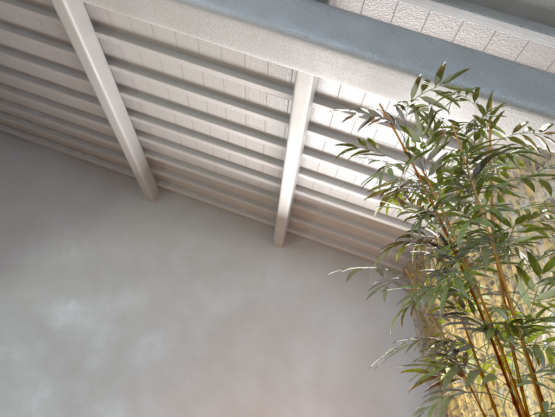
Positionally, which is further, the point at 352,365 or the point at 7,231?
the point at 7,231

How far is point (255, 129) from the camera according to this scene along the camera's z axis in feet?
15.9

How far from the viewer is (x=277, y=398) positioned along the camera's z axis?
614 centimetres

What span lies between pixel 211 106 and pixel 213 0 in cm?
201

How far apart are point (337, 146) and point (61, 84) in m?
3.23

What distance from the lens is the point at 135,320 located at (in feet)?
21.1

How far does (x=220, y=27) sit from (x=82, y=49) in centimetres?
189

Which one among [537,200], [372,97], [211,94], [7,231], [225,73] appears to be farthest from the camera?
[537,200]

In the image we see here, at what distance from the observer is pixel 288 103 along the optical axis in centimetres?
427

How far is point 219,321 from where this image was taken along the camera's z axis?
21.3 feet

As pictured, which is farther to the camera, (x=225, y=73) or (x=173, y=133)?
(x=173, y=133)

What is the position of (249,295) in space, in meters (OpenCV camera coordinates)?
(-0.39, 1.20, 6.64)

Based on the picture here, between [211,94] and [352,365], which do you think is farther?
[352,365]

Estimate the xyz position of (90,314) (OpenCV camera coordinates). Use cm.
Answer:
(-250, 141, 643)

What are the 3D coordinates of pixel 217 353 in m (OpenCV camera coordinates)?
(-0.79, 1.90, 6.32)

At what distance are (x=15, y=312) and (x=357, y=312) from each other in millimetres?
4591

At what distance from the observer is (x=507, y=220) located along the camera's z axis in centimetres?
205

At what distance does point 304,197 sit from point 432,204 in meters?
3.57

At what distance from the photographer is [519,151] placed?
79.3 inches

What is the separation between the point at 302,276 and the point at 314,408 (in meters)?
1.72

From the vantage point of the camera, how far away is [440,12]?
112 inches

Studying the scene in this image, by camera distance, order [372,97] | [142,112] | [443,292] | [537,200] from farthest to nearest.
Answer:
1. [537,200]
2. [142,112]
3. [372,97]
4. [443,292]

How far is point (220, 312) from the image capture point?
6.53 m
